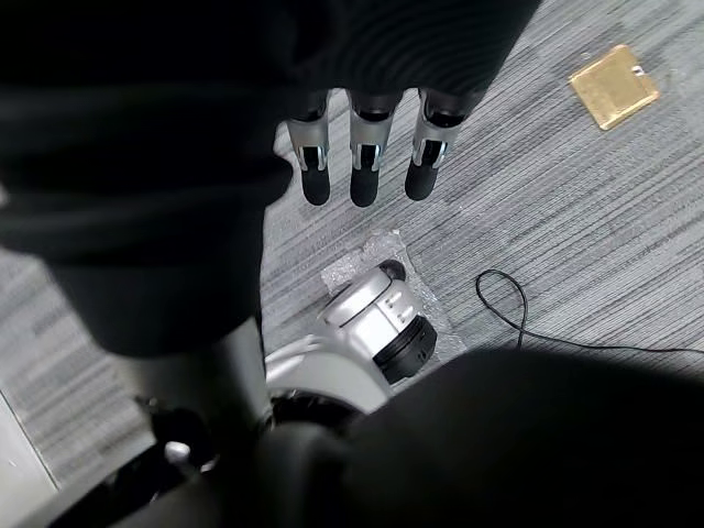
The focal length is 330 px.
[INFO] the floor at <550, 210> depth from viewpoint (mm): 607
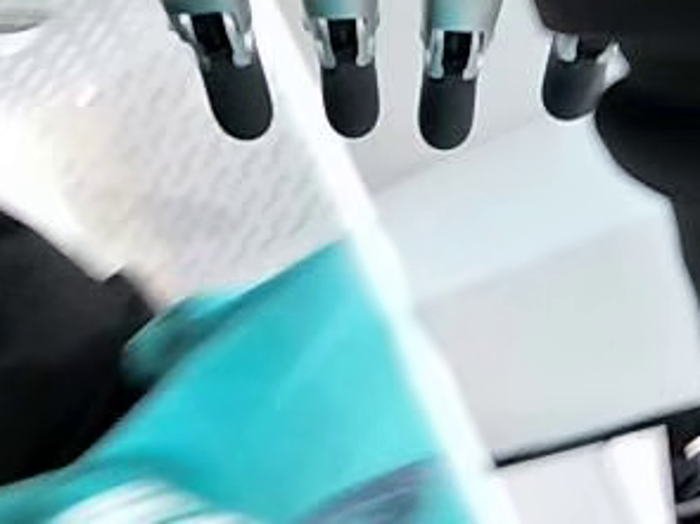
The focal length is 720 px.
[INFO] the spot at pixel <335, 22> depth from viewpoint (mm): 158
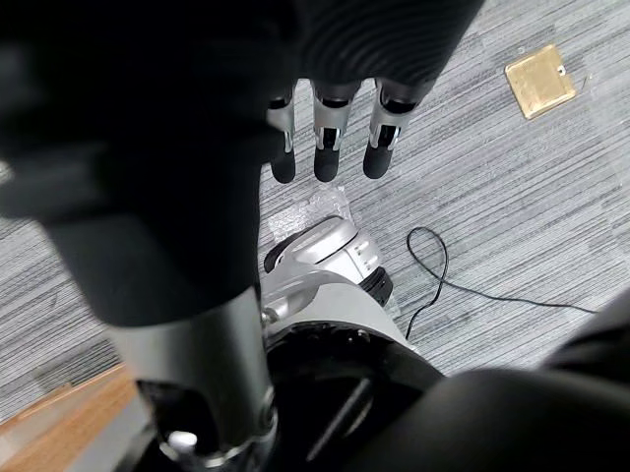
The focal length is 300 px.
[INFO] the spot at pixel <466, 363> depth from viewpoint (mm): 670
